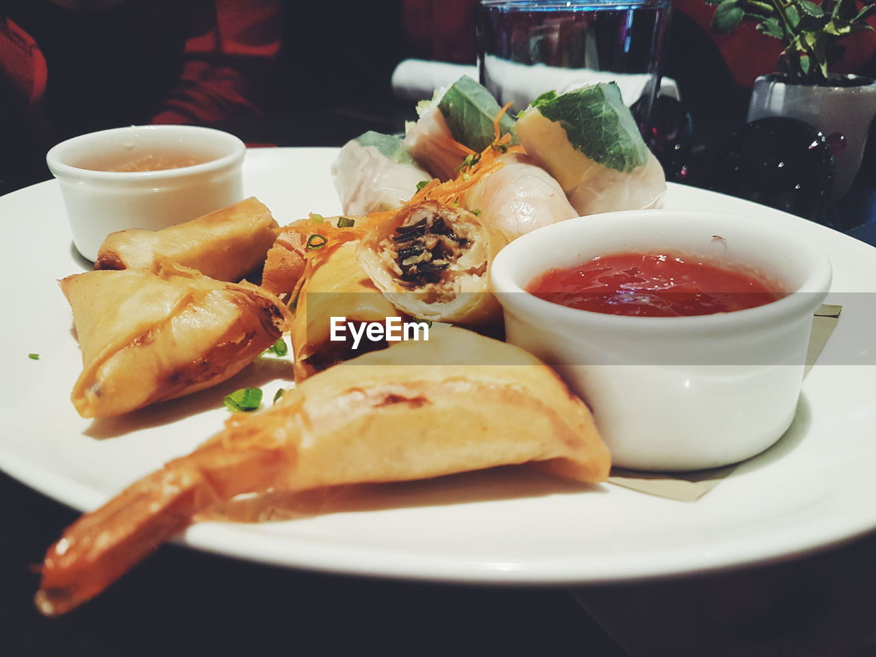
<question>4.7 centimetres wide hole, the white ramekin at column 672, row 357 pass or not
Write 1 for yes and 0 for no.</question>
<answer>0</answer>
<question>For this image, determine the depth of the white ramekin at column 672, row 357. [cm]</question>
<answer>20.1</answer>
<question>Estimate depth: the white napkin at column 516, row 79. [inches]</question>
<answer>15.0</answer>
